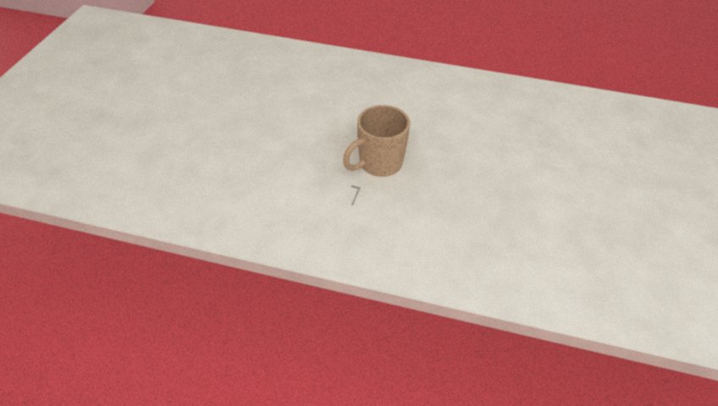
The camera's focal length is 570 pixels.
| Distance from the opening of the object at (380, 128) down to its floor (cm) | 8.4 cm |
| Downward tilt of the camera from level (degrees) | 48 degrees |
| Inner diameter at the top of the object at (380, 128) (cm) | 7.7 cm |
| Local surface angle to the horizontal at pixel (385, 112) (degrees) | 89 degrees |
